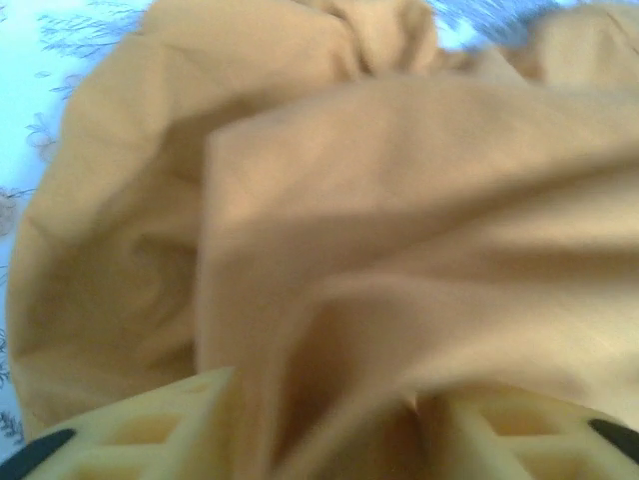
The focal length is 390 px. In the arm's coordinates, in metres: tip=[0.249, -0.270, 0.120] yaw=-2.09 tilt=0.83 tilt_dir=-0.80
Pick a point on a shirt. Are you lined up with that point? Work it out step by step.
Shirt: pixel (400, 199)
Where the gripper would land, going straight down: (330, 383)
Error right in the image: about 0.015 m
Error up in the image: about 0.043 m
Image right, in the arm's axes = (cos(yaw), sin(yaw)) = (cos(-2.09), sin(-2.09)) = (-0.496, -0.868)
Image up, in the arm's axes = (-sin(yaw), cos(yaw)) = (0.868, -0.496)
Move = error right * image right + error up * image up = 0.015 * (-0.496, -0.868) + 0.043 * (0.868, -0.496) = (0.030, -0.034) m
Goal = tip + move = (0.249, -0.270) + (0.030, -0.034) = (0.279, -0.304) m
Distance to move = sqrt(0.030^2 + (-0.034)^2) = 0.045 m
Lined up (within 0.02 m)? 0.045 >= 0.02, so no
